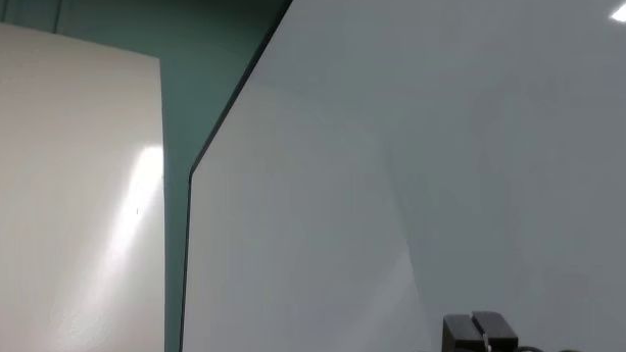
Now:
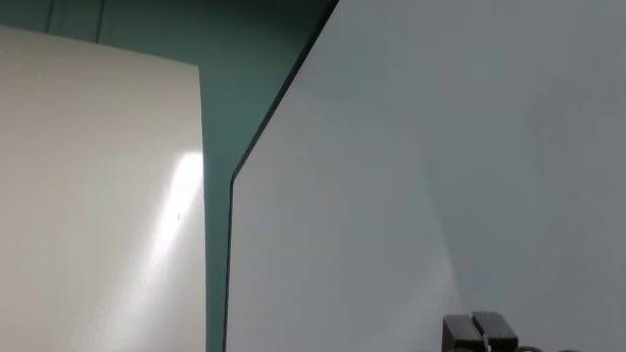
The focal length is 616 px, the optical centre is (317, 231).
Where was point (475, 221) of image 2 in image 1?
[423, 211]
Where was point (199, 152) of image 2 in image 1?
[160, 147]
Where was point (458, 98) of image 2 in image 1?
[409, 89]
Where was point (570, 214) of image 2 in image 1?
[512, 202]
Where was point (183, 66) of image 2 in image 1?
[143, 59]
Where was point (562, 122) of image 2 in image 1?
[505, 112]
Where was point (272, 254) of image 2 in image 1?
[229, 247]
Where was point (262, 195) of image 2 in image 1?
[221, 188]
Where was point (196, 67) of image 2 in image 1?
[157, 60]
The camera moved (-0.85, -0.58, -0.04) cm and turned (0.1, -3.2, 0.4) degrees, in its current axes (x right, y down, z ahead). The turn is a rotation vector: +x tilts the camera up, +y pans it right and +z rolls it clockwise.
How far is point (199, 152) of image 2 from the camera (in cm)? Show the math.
Same point in image 1: (160, 147)
Lens distortion: small
Corrected for the turn = (160, 147) rotated by (-0.1, 3.2, -0.4) degrees = (196, 150)
Shift in x = 196 - 199 = -3 px, too small to triangulate
Depth by eye ≈ 157.4 cm
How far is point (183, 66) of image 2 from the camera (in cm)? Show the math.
Same point in image 1: (143, 59)
Lens distortion: small
Corrected for the turn = (143, 59) rotated by (-0.1, 3.2, -0.4) degrees = (179, 64)
Shift in x = 179 - 183 = -4 px, too small to triangulate
Depth by eye ≈ 175.1 cm
